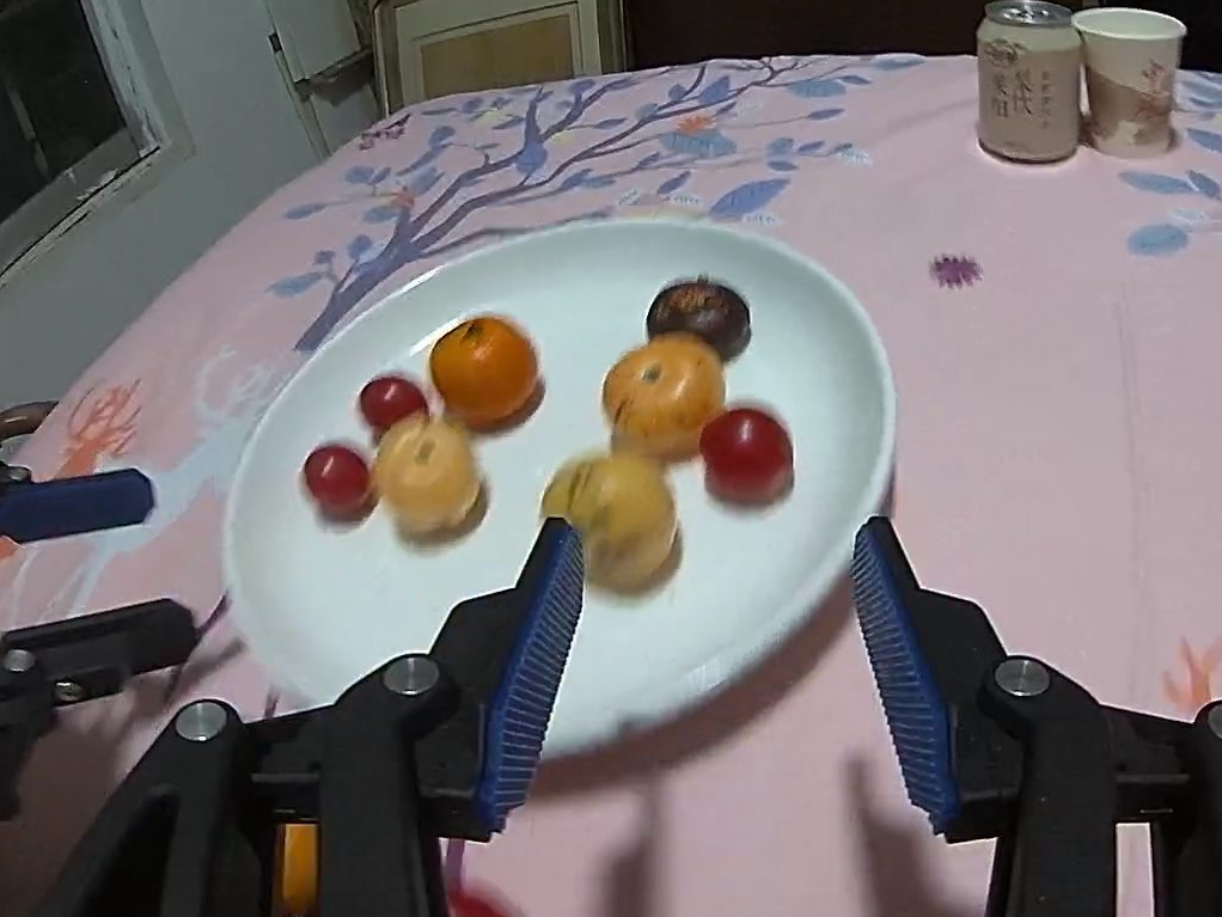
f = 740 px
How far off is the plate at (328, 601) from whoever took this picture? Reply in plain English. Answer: The depth is 9.0in.
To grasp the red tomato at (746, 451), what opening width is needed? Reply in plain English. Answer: Around 1.1in, I'd say.
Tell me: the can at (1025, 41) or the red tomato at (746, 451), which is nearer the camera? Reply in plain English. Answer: The red tomato.
